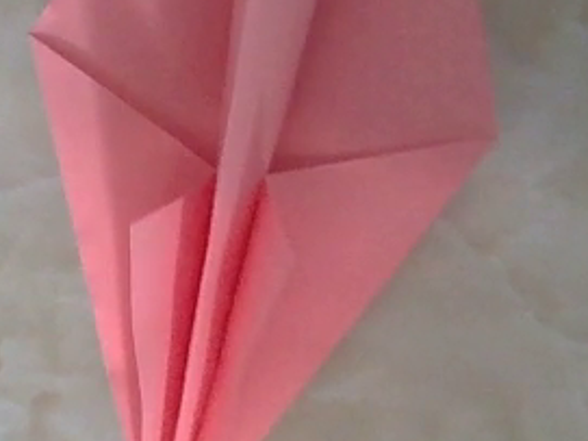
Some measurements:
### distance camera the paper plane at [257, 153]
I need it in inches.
8.2 in

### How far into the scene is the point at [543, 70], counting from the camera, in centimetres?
22.6 cm

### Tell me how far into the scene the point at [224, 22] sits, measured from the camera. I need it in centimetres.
22.4 cm

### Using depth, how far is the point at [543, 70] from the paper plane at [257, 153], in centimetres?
7.8 cm

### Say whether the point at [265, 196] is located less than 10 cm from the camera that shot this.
no

